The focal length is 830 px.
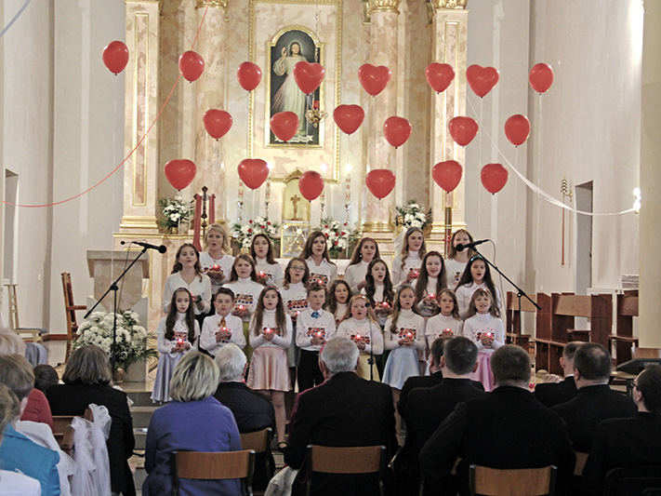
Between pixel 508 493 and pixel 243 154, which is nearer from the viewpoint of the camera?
pixel 508 493

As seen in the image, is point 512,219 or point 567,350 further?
point 512,219

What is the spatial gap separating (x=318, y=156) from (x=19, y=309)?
5.78 metres

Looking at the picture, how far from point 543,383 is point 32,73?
36.4 feet

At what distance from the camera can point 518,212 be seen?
49.2 feet

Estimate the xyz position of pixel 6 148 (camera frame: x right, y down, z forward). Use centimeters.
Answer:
(-478, -147, 1227)

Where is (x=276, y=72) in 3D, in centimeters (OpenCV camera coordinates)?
(-99, -322, 1517)

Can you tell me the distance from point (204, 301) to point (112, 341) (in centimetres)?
97

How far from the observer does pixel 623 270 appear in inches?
434

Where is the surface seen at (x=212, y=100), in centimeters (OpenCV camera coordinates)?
(-206, -256, 1446)

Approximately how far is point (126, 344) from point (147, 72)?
24.2 feet

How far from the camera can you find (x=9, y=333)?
486cm

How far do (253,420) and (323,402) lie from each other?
1.54ft

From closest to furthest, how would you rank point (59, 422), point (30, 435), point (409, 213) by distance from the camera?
point (30, 435), point (59, 422), point (409, 213)

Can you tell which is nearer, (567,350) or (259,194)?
(567,350)

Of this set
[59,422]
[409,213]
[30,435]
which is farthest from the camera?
[409,213]

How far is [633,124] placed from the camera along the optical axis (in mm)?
10769

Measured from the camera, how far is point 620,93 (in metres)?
11.2

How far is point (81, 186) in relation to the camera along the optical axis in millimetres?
14585

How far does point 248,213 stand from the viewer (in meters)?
15.1

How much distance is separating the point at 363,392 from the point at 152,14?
1133 centimetres

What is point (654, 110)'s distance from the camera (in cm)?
857

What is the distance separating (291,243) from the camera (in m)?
13.9
